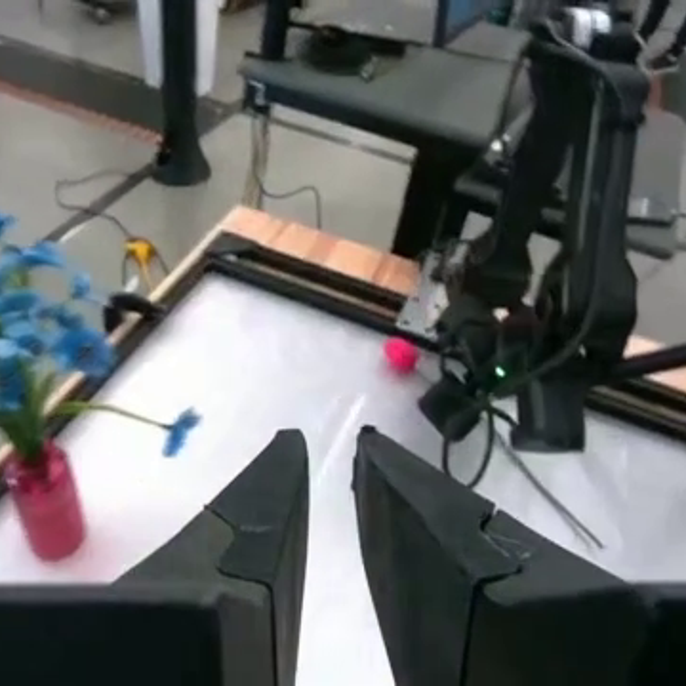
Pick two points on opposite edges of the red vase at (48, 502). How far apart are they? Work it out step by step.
Physical size ≈ 5.0 cm
Edges: (17, 513), (76, 493)
Size in the image = √((76 − 17)² + (513 − 493)²) = 62 px
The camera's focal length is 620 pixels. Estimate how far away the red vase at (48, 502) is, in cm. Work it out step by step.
Distance from the camera = focal length × physical size ÷ size in the image = 620 × 5.0 ÷ 62 = 50.0 cm
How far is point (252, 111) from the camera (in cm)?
121.5
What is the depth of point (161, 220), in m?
2.468
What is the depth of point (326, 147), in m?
3.081
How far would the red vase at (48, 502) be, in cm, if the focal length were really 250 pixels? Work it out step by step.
Distance from the camera = focal length × physical size ÷ size in the image = 250 × 5.0 ÷ 62 = 20.2 cm
